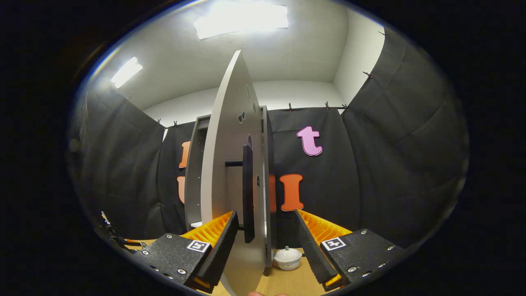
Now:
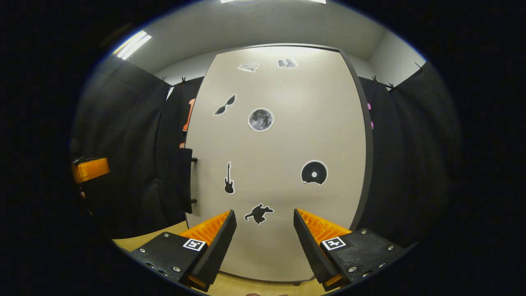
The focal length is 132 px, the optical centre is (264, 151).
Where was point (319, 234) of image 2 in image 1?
on the gripper
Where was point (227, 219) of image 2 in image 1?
on the gripper
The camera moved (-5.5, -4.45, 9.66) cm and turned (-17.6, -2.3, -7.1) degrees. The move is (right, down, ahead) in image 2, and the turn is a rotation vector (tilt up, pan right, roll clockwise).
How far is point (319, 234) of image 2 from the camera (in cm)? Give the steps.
Match in image 1: it moves with the camera, so can't triangulate
Depth by eye ≈ 8.3 cm
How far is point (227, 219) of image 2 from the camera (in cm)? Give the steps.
Match in image 1: it moves with the camera, so can't triangulate
Depth by eye ≈ 11.1 cm
